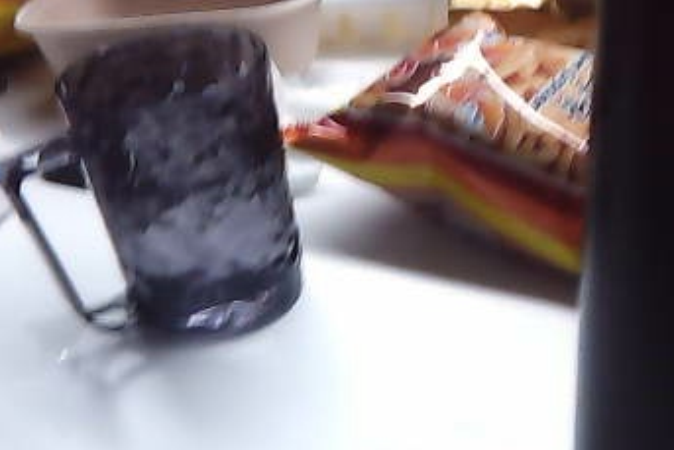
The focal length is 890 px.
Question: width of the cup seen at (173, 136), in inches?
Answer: Looks like 3.7 inches.

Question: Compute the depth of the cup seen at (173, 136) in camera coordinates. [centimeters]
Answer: I'd say 29.8 centimeters.

